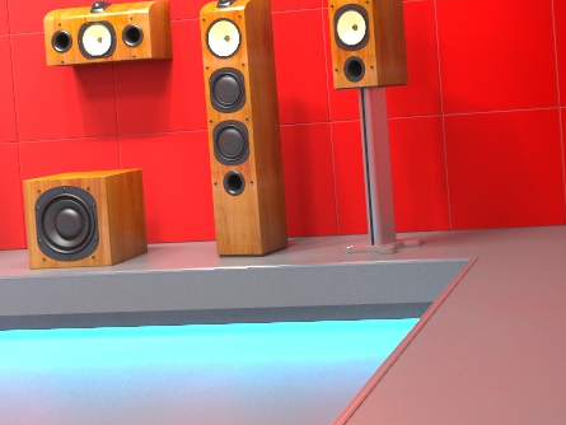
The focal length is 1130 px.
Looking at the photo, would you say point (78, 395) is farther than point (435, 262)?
No

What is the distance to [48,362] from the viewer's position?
4.17 meters

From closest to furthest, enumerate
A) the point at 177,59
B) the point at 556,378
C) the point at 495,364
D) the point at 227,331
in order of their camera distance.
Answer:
the point at 556,378, the point at 495,364, the point at 227,331, the point at 177,59

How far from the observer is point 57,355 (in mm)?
4262

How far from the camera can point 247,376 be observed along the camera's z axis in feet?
12.1

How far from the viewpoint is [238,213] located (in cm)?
455

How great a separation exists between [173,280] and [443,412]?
2291 mm

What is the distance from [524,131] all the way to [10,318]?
2.26 m

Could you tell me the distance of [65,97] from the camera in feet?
17.4

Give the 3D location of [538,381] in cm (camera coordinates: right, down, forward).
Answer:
(53, 35, 236)

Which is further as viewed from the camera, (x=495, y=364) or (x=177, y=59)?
(x=177, y=59)

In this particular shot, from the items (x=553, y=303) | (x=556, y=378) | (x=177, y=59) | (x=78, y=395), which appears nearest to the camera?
(x=556, y=378)

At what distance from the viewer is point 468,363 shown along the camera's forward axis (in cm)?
257

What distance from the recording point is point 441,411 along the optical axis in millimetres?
2218

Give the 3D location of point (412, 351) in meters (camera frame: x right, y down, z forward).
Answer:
(0.31, 0.33, 2.73)

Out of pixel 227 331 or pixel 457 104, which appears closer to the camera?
pixel 227 331

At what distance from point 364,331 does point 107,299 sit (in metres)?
1.01

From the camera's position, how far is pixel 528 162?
185 inches

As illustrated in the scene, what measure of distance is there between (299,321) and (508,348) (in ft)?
6.09

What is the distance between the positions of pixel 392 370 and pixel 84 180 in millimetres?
2368

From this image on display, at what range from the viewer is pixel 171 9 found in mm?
5094

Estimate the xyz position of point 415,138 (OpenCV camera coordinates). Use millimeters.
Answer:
(569, -319, 4831)

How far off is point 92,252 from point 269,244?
2.33 feet
